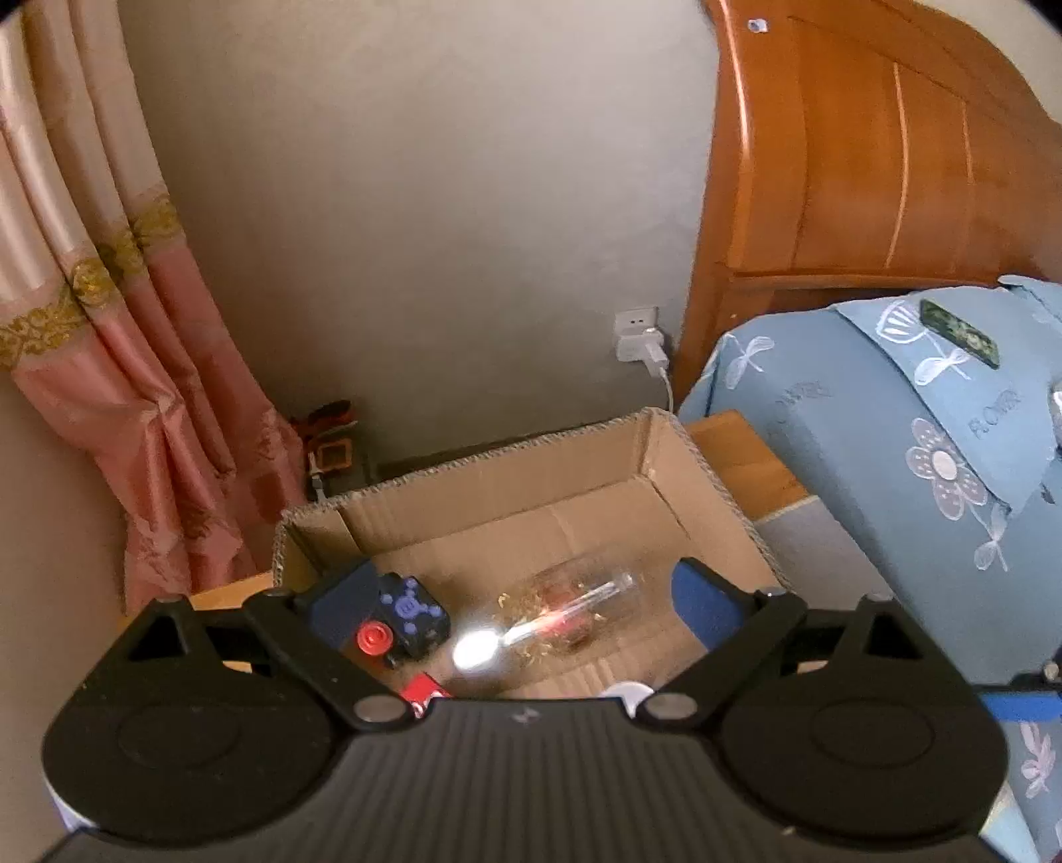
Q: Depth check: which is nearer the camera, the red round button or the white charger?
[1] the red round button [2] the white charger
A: 1
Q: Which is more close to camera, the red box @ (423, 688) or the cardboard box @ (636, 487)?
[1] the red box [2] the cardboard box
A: 1
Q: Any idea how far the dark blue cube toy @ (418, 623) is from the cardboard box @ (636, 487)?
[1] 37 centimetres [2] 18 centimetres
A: 2
